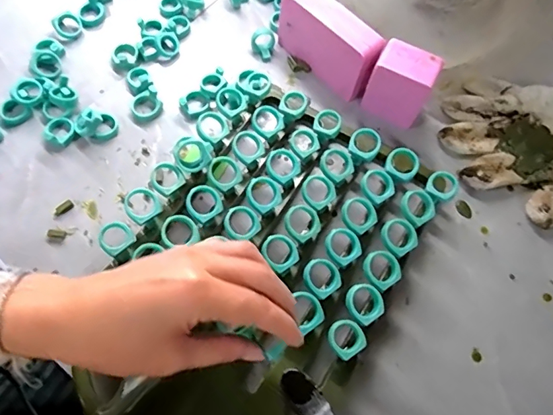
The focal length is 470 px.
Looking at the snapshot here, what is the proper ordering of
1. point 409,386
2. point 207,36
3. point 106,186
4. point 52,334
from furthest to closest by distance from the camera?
1. point 207,36
2. point 106,186
3. point 409,386
4. point 52,334

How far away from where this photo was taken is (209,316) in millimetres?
257

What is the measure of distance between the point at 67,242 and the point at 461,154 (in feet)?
1.24

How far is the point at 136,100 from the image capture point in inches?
18.05

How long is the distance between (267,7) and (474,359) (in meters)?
0.41

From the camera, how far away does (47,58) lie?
1.536ft

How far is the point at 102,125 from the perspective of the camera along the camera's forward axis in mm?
439

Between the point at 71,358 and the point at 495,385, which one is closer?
the point at 71,358

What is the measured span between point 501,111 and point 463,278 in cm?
18.5

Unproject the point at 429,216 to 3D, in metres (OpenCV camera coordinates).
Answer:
(0.130, 0.007, 0.404)

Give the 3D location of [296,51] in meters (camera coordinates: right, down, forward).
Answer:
(0.021, -0.169, 0.501)

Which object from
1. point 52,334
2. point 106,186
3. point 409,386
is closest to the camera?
point 52,334

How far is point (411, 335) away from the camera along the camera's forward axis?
0.39m

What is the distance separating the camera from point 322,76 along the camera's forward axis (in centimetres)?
48.9

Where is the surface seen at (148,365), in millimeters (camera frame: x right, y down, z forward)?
(-70, 87, 255)

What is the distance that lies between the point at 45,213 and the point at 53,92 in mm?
126

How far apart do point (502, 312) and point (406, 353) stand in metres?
0.09

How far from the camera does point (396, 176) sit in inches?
16.52

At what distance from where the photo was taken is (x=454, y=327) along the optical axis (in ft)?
1.31

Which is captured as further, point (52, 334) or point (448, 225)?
point (448, 225)

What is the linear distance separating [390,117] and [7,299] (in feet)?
1.22

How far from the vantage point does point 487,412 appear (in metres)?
0.37

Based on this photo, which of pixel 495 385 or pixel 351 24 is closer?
pixel 495 385
